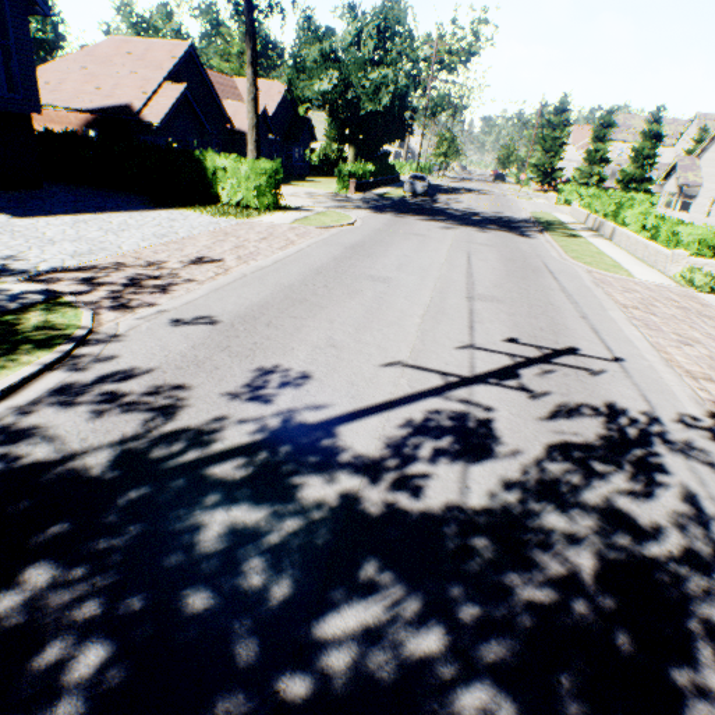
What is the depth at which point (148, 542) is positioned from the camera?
3.78m

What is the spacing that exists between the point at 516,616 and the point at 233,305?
7091mm

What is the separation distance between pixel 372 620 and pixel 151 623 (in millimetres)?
1560

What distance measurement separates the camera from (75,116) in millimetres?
23730

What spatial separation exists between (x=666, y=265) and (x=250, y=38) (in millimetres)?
18562

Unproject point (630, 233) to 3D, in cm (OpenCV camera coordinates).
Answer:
(1284, -588, 2070)

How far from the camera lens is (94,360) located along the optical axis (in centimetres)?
632

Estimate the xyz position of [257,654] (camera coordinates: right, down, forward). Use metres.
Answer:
(-0.67, 1.98, 3.12)

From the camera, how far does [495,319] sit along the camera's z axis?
386 inches

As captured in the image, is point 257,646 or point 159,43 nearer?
point 257,646

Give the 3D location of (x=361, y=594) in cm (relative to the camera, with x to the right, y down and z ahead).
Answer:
(3, 183, 359)

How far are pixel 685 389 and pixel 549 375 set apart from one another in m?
2.29

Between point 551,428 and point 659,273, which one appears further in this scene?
point 659,273

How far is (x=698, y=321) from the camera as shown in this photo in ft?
37.1

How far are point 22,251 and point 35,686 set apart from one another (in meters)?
10.9

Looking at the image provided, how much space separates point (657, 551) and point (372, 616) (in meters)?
2.84

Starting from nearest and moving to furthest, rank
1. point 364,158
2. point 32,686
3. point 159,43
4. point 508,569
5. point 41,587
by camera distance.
point 32,686
point 41,587
point 508,569
point 159,43
point 364,158

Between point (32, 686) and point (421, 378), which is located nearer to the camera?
point (32, 686)

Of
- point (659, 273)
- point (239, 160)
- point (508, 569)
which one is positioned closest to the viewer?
point (508, 569)

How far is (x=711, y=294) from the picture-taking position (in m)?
14.4

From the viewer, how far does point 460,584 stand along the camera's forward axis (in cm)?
377

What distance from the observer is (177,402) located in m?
5.66

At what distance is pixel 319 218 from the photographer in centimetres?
1946
